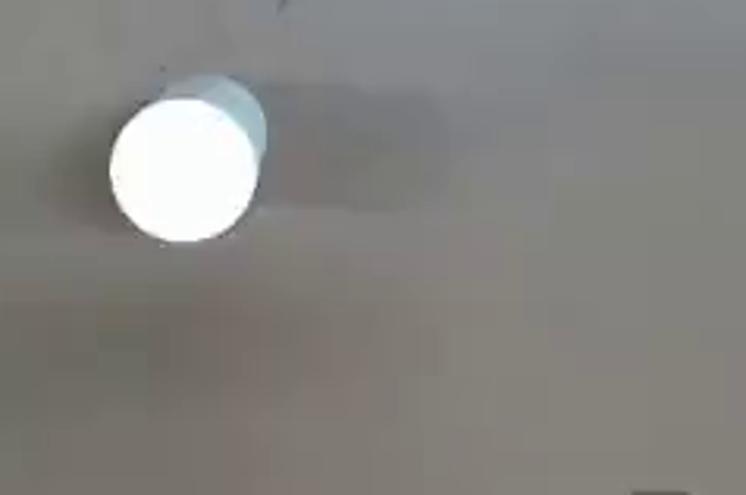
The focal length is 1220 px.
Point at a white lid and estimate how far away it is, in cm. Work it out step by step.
Location: (183, 161)
Opposite edges: (111, 170), (258, 170)
Apparent span = 258 - 111 = 147 px
Physical span: about 5.8 cm
Depth = focal length * physical span / apparent span = 1220 * 5.8 / 147 = 48.1 cm
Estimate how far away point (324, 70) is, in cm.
59.3
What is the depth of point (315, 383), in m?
0.606
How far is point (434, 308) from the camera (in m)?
0.604
